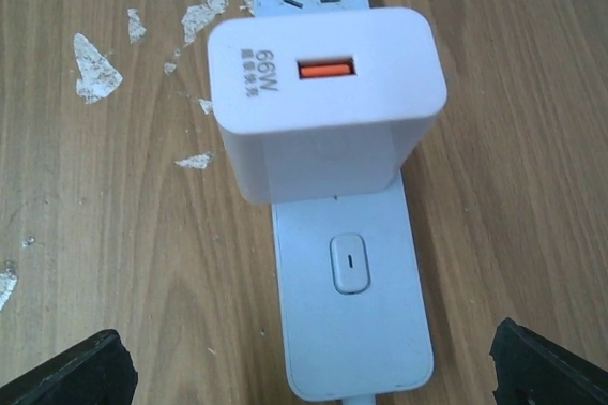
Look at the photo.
Q1. A gripper starting at the camera moves straight at a fixed speed. Which of the white plug at column 327, row 99 or the switch button at column 348, row 250 takes more time to reach?
A1. The switch button

Q2. If two balls were rolled at equal speed straight from the camera, one to the white plug at column 327, row 99 and one to the switch button at column 348, row 250, which object would be hit later, the switch button at column 348, row 250 or the white plug at column 327, row 99?
A2. The switch button

Q3. With a gradient filter shading the lower part of the frame, which of the white plug at column 327, row 99 or the pale blue power strip at column 363, row 343 receives heavier shading?
A3. The pale blue power strip

